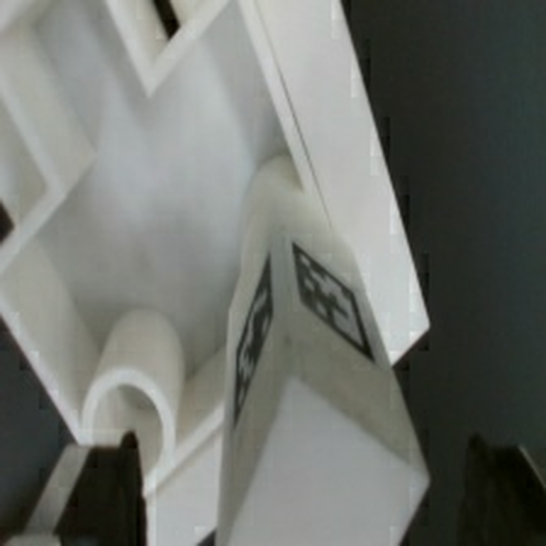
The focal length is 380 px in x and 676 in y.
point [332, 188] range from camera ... 12.9 centimeters
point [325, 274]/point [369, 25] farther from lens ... Point [369, 25]
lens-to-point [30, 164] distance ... 14.0 centimeters
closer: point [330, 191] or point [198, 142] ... Point [330, 191]
